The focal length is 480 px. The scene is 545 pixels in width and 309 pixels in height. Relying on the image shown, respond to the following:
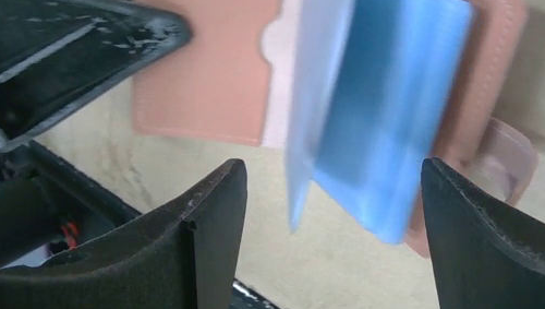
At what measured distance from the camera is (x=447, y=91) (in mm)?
148

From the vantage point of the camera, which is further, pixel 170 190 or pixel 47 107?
pixel 170 190

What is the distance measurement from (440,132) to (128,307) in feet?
0.405

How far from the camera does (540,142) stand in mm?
153

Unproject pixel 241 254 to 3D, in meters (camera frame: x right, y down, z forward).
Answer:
(-0.018, 0.061, 0.303)

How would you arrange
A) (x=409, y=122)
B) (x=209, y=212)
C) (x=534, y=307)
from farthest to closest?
(x=409, y=122) → (x=209, y=212) → (x=534, y=307)

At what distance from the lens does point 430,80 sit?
146 mm

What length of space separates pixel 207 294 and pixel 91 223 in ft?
1.050

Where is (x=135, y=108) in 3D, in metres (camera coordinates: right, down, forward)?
(-0.059, -0.021, 0.217)

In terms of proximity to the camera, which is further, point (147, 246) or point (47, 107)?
point (47, 107)

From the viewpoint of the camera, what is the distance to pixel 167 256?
3.37 inches

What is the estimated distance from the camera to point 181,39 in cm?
19.9

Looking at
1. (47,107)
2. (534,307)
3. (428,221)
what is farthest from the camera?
(47,107)

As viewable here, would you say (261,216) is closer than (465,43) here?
No

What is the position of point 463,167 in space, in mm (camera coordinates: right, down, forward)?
(68, 5, 162)

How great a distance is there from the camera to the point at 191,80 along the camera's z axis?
21.2 cm

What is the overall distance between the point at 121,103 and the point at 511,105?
0.801ft

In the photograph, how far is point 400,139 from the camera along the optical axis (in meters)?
0.161

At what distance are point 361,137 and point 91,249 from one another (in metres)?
0.110

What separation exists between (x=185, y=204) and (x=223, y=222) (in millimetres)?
17

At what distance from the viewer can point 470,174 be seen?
168mm

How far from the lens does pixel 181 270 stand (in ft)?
0.303

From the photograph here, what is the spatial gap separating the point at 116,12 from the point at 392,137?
0.377ft
